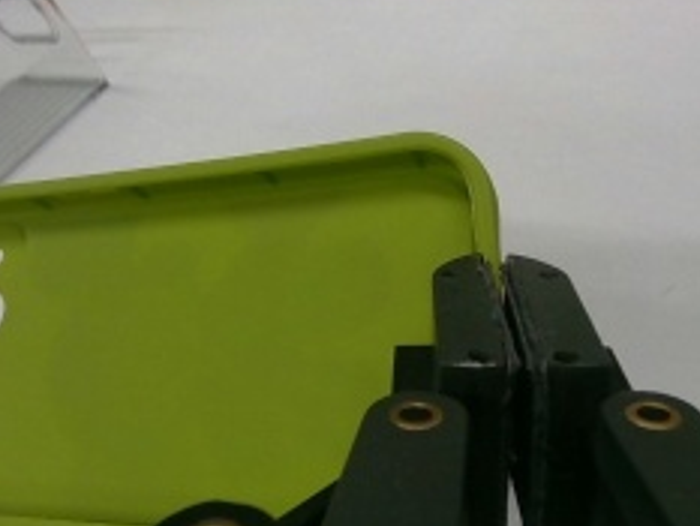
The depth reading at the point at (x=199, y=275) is 130 mm.
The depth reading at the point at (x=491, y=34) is 314 mm.
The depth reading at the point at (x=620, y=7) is 293 mm.
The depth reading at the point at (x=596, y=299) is 195 mm.
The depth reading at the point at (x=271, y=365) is 113 mm.
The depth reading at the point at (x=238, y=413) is 112 mm.
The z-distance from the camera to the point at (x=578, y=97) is 261 mm.
